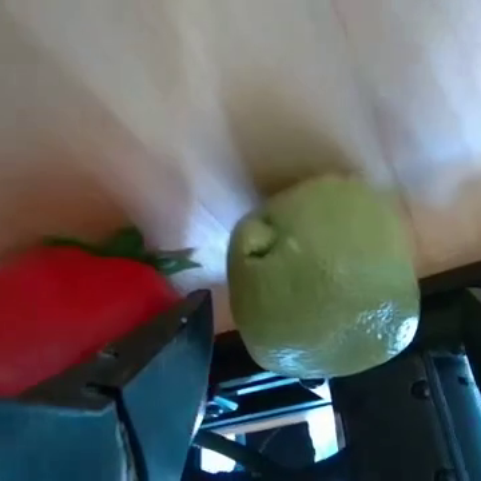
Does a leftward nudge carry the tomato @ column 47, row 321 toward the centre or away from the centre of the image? away from the centre
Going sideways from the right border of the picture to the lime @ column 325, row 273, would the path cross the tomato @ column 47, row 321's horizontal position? no
